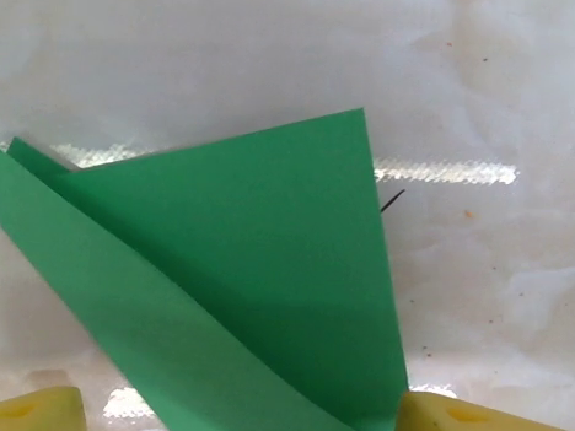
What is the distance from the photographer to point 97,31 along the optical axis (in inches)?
3.60

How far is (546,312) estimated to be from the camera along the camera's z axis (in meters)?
0.114

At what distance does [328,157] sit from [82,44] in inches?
2.09

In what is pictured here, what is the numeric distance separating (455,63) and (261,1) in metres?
0.041

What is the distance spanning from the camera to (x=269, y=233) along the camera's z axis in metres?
0.099

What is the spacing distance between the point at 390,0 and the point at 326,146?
3.0 cm

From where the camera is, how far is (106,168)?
9.5 centimetres

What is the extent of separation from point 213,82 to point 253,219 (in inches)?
1.11

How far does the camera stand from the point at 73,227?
90mm

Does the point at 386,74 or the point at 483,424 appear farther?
the point at 386,74

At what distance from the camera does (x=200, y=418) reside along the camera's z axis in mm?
94

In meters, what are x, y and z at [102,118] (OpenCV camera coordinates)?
(-0.037, -0.020, 0.094)

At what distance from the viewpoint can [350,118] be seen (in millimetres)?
99

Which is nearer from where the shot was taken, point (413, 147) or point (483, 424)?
point (483, 424)

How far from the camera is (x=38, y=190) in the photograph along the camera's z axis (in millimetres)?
90

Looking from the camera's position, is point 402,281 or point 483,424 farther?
point 402,281

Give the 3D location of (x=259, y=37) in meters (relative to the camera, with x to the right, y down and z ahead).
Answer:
(-0.006, -0.035, 0.095)

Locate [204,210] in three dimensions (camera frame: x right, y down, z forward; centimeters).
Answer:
(-1.7, -0.1, 9.8)

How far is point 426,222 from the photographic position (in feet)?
0.351

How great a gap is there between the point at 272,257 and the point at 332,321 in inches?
0.74

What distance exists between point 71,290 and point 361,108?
6.9 cm
